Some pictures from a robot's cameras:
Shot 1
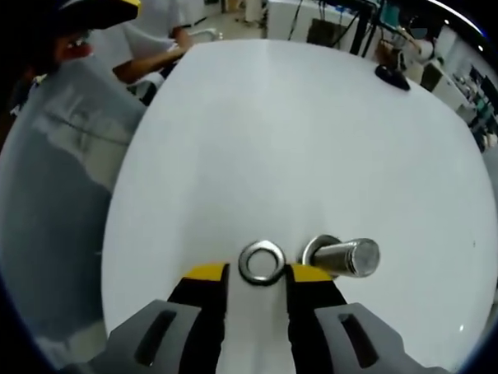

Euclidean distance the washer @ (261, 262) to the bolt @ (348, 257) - 7 centimetres
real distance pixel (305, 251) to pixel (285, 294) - 4 centimetres
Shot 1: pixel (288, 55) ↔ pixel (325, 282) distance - 35 centimetres
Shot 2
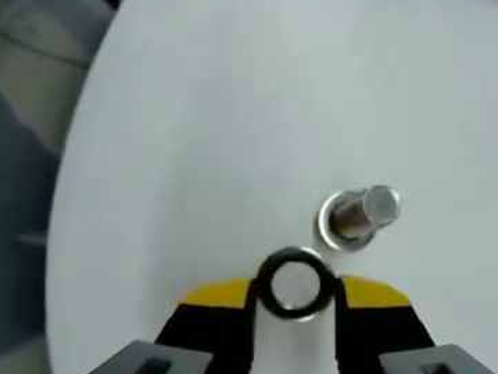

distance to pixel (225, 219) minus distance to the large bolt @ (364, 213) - 7 centimetres
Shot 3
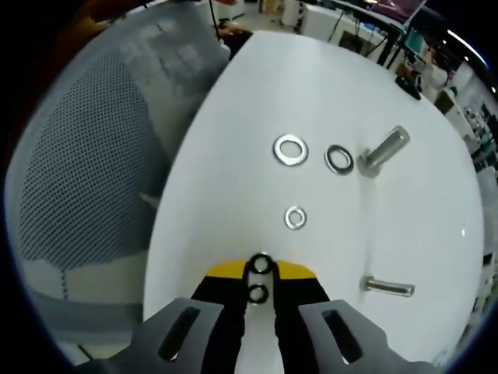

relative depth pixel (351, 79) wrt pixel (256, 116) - 5 centimetres
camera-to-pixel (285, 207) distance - 14 centimetres
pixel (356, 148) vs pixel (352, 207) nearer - Pixel (352, 207)
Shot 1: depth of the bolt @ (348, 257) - 6 centimetres
